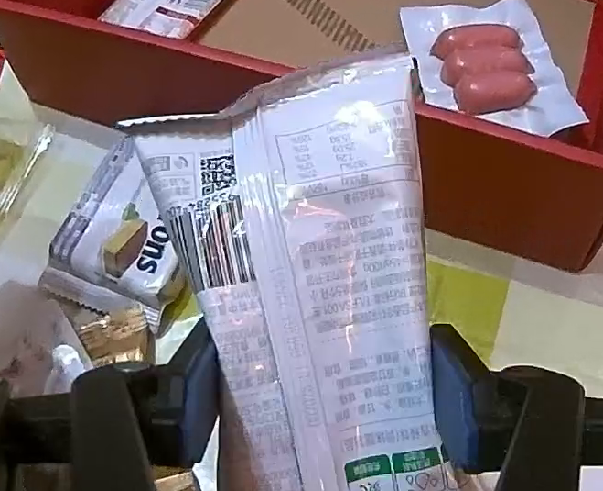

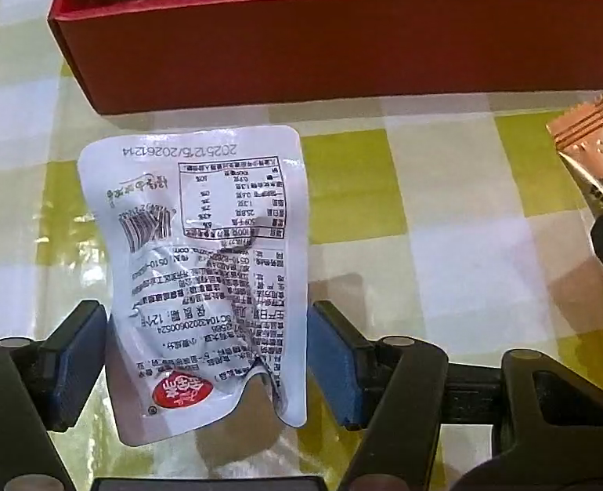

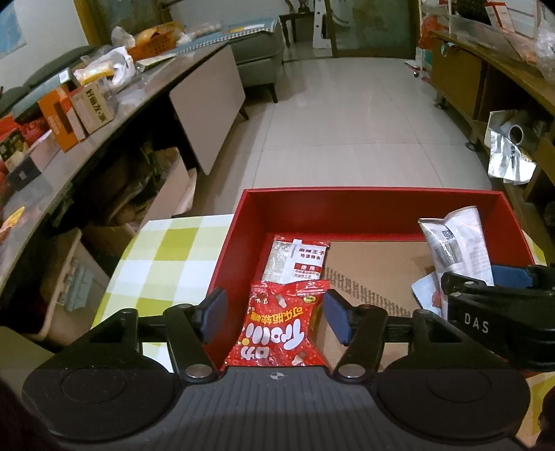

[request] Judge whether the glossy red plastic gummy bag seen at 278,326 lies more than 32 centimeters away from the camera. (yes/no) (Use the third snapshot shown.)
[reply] No
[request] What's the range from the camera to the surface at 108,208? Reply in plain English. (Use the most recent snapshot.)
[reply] The camera is 49.6 centimeters from the surface at 108,208.
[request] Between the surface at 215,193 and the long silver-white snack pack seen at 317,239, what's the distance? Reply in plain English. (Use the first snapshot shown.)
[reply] Around 2.3 centimeters, point to point.
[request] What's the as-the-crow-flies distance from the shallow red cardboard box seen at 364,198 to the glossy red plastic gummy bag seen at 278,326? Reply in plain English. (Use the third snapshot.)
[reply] Approximately 14.3 centimeters.
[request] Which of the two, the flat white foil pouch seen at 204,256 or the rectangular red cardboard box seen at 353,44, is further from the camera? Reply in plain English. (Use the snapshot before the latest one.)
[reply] The rectangular red cardboard box, I'd say.
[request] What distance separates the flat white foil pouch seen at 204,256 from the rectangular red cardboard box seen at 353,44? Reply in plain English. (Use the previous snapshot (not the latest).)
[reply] That's roughly 13.8 centimeters.
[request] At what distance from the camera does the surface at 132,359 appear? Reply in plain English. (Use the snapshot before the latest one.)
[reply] Somewhere near 14.8 centimeters.
